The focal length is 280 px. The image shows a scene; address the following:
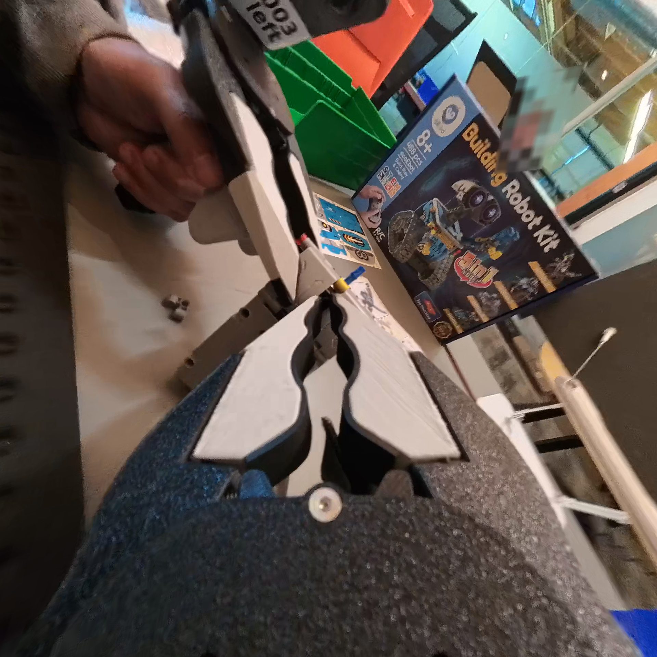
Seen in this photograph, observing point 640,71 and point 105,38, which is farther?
point 640,71

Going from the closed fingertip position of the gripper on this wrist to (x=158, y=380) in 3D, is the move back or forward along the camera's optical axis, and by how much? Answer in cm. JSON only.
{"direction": "forward", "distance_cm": 2.3}

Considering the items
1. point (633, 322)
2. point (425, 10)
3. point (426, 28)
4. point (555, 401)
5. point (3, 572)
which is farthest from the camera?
point (555, 401)

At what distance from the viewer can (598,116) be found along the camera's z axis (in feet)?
11.682

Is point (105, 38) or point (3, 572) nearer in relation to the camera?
point (3, 572)

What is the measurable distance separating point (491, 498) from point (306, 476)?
180 millimetres

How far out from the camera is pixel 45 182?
0.562 feet

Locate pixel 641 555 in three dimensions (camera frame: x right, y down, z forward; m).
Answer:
(2.159, 1.568, 1.904)

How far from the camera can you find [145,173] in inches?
6.82

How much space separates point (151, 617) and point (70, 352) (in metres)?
0.157

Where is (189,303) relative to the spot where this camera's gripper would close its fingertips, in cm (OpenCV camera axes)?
(-10.3, -0.4, 5.3)

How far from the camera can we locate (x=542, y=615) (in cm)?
3.9

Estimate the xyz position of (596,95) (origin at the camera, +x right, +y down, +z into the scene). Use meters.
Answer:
(3.105, -2.697, 3.188)

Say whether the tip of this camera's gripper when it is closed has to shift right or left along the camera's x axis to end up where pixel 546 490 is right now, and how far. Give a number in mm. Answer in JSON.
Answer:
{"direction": "right", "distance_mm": 374}

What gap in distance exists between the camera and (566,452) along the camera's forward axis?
9.878 ft

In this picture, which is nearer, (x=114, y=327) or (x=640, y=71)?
(x=114, y=327)

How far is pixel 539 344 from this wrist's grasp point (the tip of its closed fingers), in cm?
403.7

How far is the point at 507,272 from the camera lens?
1.288 feet

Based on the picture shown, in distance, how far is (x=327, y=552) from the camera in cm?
4.5

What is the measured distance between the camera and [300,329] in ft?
0.349

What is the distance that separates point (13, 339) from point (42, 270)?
0.143 ft

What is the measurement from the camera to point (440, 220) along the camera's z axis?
43.2 centimetres

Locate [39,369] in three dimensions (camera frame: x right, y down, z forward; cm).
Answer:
(-13.5, 1.9, 12.9)

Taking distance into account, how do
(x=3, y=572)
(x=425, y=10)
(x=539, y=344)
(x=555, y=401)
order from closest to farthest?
(x=3, y=572), (x=425, y=10), (x=555, y=401), (x=539, y=344)

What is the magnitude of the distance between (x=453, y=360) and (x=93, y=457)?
0.494m

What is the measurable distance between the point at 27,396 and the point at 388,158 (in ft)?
1.686

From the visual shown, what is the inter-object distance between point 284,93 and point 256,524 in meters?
0.661
